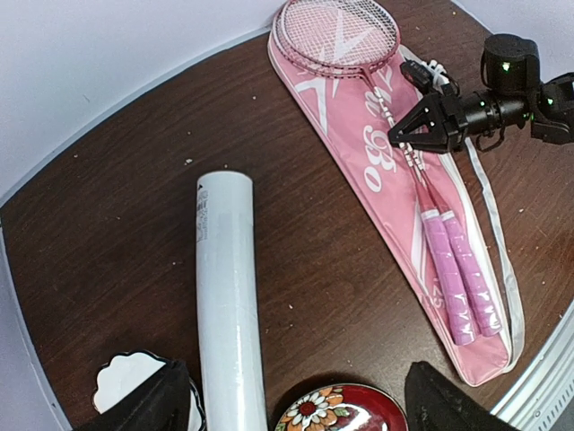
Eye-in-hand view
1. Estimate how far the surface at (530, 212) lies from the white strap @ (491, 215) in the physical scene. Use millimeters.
89 mm
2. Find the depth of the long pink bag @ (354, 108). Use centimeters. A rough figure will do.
42 cm
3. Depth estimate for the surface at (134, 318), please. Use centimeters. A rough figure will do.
33 cm
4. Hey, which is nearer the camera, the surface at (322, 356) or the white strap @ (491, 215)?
The surface at (322, 356)
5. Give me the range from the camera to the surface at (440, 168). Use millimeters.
394 mm
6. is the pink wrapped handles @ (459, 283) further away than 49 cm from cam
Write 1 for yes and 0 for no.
0
